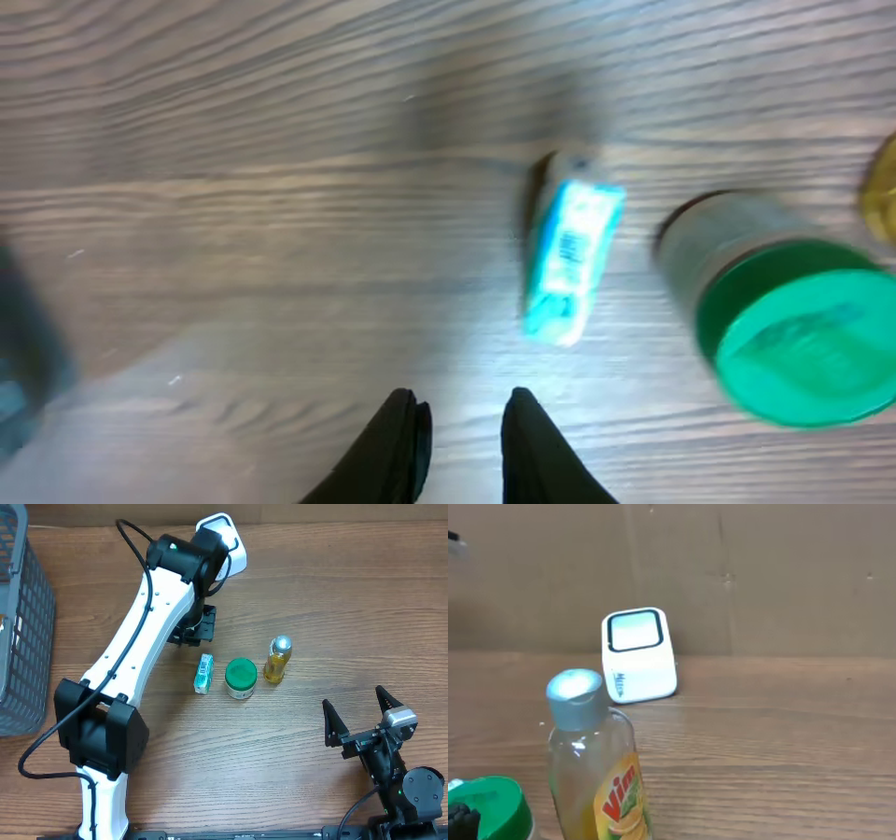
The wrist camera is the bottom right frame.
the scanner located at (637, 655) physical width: 90 millimeters.
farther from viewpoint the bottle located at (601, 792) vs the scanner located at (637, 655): The scanner.
